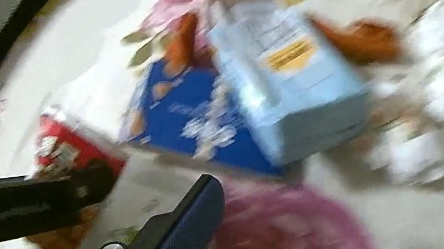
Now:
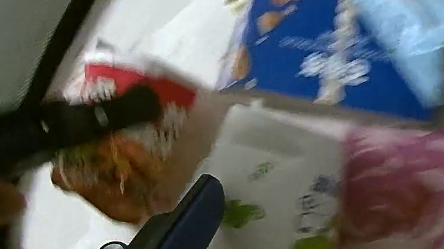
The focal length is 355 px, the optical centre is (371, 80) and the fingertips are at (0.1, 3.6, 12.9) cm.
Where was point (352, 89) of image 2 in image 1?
[222, 149]
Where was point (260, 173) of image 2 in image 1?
[150, 208]
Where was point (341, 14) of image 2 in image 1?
[217, 88]
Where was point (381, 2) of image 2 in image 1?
[243, 83]
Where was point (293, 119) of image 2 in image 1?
[176, 170]
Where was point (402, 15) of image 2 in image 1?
[255, 94]
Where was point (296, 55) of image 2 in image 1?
[181, 119]
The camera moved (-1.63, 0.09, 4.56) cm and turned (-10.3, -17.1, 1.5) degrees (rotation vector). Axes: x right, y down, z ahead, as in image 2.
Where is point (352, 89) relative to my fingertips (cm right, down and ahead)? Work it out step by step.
Match in image 1: (222, 149)
Lens distortion: too large to triangulate
Depth by eye ~ 15.5 cm
Right of the camera = (x - centre x) * depth / focal length = (352 - 371) * 15.5 / 355 = -0.8 cm
Down from the camera = (y - centre y) * depth / focal length = (89 - 80) * 15.5 / 355 = 0.4 cm
From the fingertips = (right, down, depth) - fingertips = (-0.8, 0.4, 15.5) - (0.1, 3.6, 12.9) = (-0.9, -3.2, 2.6) cm
Between the fingers? no
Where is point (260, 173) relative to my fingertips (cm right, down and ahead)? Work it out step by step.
Match in image 1: (150, 208)
Lens distortion: too large to triangulate
Depth by eye ~ 12.3 cm
Right of the camera ~ -4.1 cm
Down from the camera ~ 3.4 cm
From the fingertips = (right, down, depth) - fingertips = (-4.1, 3.4, 12.3) - (0.1, 3.6, 12.9) = (-4.2, -0.2, -0.6) cm
Between the fingers? maybe
